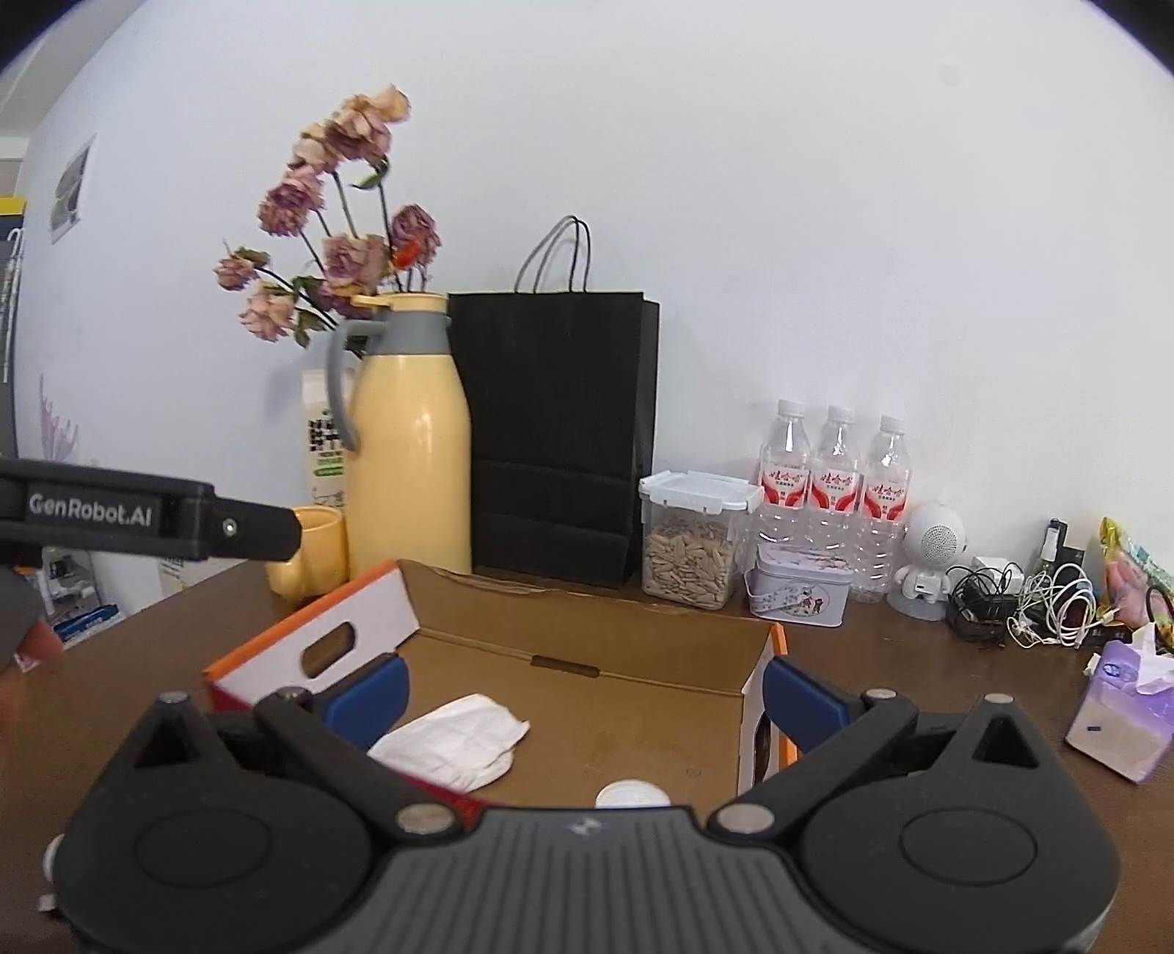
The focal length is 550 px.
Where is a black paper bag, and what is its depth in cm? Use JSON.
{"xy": [556, 372], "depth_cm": 58.1}
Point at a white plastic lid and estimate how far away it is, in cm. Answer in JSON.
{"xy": [698, 492], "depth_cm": 55.5}
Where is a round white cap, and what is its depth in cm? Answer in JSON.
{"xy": [629, 793], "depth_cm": 29.5}
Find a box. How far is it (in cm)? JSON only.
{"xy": [789, 584], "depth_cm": 53.8}
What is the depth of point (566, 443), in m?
0.596
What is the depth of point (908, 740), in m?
0.076
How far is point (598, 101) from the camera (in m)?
0.570
